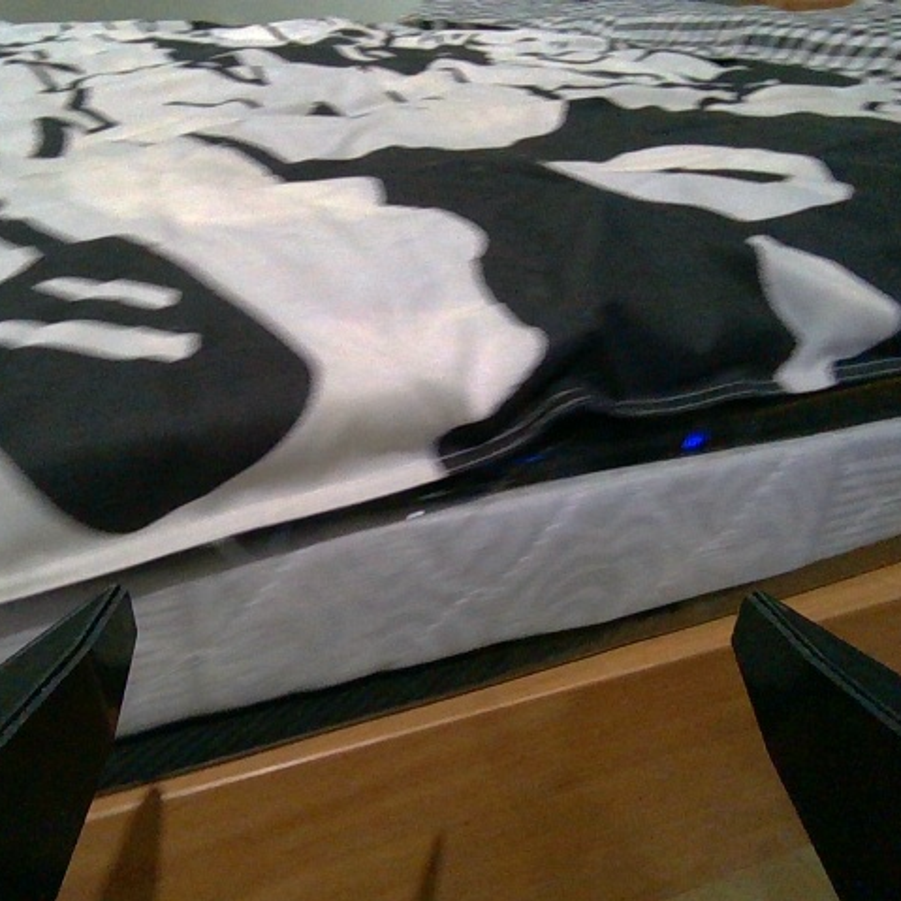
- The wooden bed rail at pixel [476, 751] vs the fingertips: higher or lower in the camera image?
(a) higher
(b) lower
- (b) lower
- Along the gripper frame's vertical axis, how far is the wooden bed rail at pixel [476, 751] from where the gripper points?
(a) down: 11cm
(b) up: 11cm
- (a) down: 11cm
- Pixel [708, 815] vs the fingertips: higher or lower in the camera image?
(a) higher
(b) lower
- (b) lower
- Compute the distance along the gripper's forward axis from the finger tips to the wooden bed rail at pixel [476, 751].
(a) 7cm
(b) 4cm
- (a) 7cm
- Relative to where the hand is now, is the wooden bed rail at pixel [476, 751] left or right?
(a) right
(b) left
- (a) right
